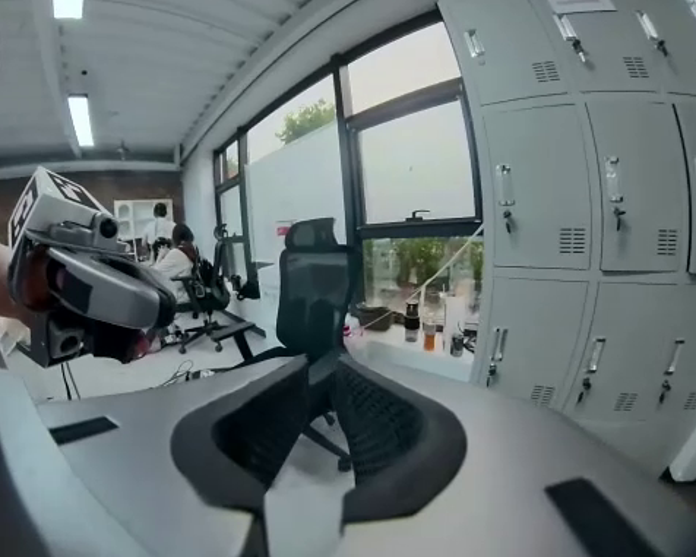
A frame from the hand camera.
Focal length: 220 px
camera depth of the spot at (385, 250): 5.4 feet
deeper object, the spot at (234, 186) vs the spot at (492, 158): the spot at (234, 186)
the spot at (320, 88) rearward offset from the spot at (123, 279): 5.0 feet
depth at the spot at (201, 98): 6.0 feet
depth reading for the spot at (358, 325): 5.3 feet
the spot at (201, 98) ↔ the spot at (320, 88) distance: 5.4 feet
